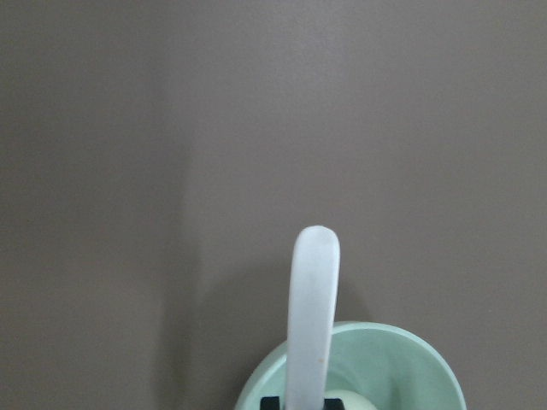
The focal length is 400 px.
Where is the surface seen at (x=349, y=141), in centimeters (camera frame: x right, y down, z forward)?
(5.1, -4.4, 26.6)

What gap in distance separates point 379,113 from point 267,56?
3.35 inches

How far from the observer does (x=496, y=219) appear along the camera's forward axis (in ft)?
0.973

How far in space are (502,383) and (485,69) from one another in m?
0.235

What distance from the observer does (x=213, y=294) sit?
238 mm

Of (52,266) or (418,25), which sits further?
(418,25)

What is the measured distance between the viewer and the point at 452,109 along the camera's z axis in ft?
0.949

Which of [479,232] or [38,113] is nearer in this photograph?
[38,113]

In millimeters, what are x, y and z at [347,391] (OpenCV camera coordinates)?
(45, 113, 243)

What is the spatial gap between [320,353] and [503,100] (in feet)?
0.890

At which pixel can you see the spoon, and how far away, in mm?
(311, 316), 120 mm

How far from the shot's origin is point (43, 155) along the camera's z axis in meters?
0.216

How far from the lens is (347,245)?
26.3 centimetres

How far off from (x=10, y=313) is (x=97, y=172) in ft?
0.285

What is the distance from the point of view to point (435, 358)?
21.1 cm

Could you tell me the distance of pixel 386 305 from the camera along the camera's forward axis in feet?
0.884

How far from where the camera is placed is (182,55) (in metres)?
0.238

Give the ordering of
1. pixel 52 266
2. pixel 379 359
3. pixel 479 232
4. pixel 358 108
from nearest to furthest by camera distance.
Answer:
pixel 52 266
pixel 379 359
pixel 358 108
pixel 479 232

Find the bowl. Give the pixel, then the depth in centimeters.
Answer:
[397, 368], 23.3 centimeters
